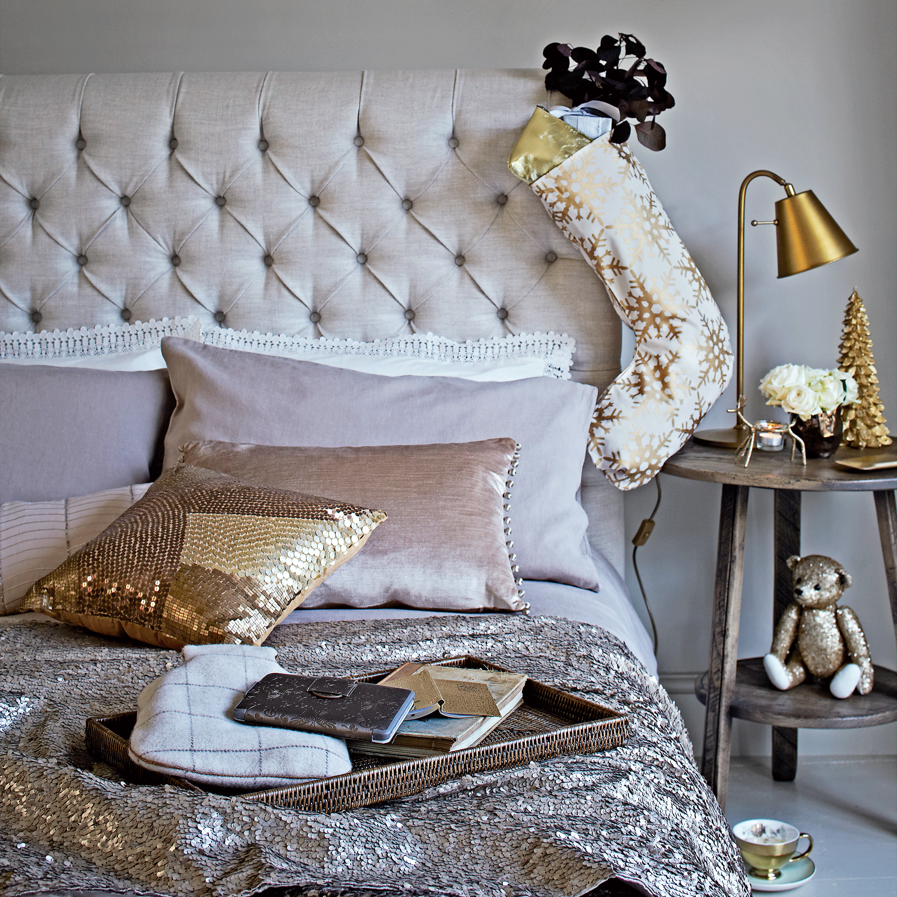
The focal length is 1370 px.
<question>Depth of the gold sequin cushion from the viewer? [meters] Roughly is fine.</question>
<answer>1.6 meters</answer>
<question>Say which is more distant from the camera: the brass desk lamp or the wicker tray near <394, 776>.</question>
<answer>the brass desk lamp</answer>
<question>What distance is the grey linen pillow near <403, 419> from the camera at? [meters] Roughly is fine.</question>
<answer>2.0 meters</answer>
<question>What's the span of the wicker tray near <394, 776> along its longest direction? [meters] Roughly is fine.</question>
<answer>0.5 meters</answer>
<question>Can you estimate how long the brass desk lamp is? [meters] Roughly is fine.</question>
<answer>0.4 meters</answer>
<question>The gold sequin cushion — how long is it? [meters] Roughly is fine.</question>
<answer>0.4 meters</answer>
